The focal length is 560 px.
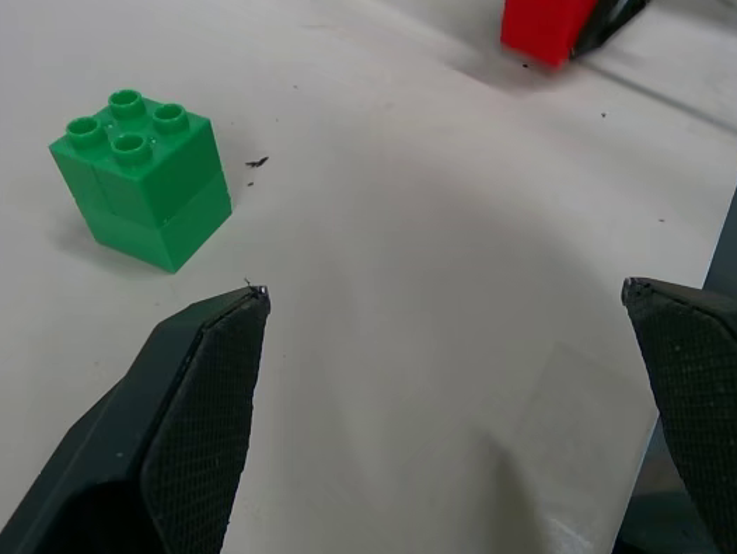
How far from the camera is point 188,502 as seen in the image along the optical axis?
2.63 inches

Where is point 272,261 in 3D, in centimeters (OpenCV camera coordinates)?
(-3.1, -0.5, 18.4)

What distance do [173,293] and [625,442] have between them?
5.50 inches

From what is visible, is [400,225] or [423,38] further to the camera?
[423,38]

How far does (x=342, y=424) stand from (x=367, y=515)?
0.079 feet

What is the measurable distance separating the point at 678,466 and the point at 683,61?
26.8 cm

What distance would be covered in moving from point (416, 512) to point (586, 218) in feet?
0.408

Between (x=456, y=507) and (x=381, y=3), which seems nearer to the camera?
(x=456, y=507)

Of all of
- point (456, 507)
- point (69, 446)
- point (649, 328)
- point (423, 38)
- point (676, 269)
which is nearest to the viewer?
point (69, 446)

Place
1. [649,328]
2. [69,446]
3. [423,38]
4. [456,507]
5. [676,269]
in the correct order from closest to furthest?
[69,446] < [649,328] < [456,507] < [676,269] < [423,38]

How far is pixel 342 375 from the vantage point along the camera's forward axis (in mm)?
155

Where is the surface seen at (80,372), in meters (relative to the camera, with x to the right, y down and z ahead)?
(-0.080, 0.026, 0.157)

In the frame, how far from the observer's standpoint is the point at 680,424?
8.1 centimetres

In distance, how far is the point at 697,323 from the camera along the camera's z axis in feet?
0.253

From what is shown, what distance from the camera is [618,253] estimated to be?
18.9cm

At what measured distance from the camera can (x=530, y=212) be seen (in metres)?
0.200

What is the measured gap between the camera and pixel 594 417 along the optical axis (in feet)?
0.491

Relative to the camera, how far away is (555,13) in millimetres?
224

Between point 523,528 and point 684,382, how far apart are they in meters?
0.068

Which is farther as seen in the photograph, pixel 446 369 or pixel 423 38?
pixel 423 38

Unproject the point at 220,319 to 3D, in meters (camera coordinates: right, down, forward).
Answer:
(-0.022, 0.006, 0.083)

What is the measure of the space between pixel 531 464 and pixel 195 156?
127 millimetres

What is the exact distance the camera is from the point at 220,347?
0.079 m
